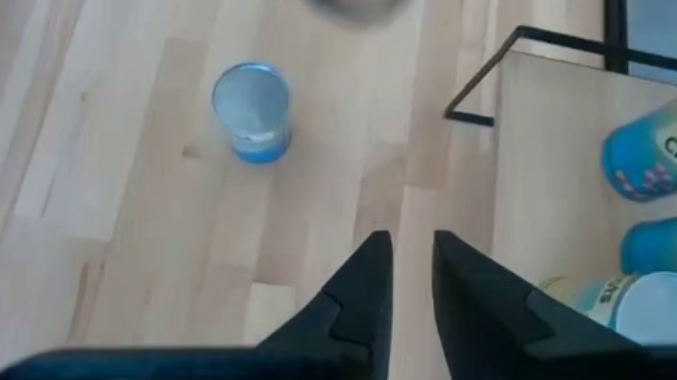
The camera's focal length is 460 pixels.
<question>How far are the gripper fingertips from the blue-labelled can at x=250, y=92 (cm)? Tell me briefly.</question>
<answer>The blue-labelled can at x=250, y=92 is 32.1 centimetres away.</answer>
